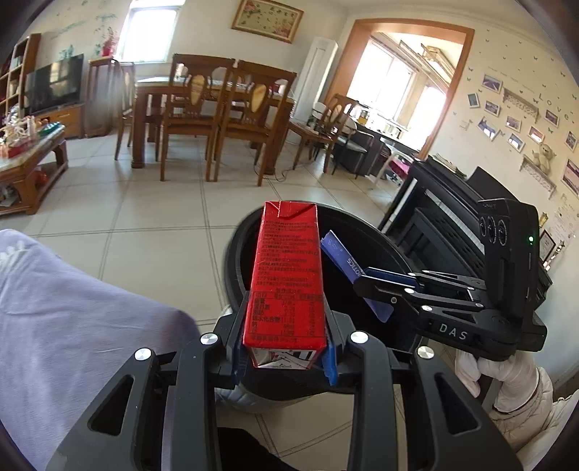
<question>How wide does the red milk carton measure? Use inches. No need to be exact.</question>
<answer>Roughly 1 inch.</answer>
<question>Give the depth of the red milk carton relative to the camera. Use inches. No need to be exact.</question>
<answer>Roughly 3 inches.</answer>
